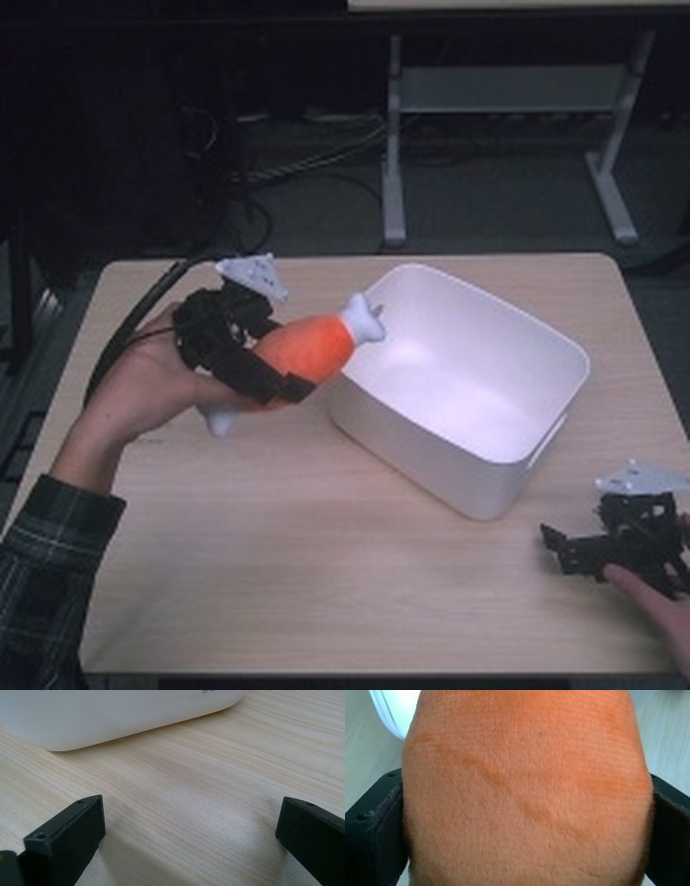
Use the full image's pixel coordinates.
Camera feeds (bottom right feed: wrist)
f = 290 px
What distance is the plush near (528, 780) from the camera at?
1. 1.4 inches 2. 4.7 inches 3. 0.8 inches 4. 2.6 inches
4. 2.6 inches

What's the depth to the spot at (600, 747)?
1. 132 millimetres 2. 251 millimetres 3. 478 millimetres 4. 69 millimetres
4. 69 millimetres

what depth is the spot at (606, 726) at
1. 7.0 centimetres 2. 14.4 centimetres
1. 7.0 centimetres

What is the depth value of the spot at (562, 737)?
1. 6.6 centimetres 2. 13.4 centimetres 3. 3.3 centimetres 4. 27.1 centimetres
1. 6.6 centimetres

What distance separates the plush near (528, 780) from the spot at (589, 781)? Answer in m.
0.014 metres

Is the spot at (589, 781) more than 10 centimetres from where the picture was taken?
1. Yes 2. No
2. No

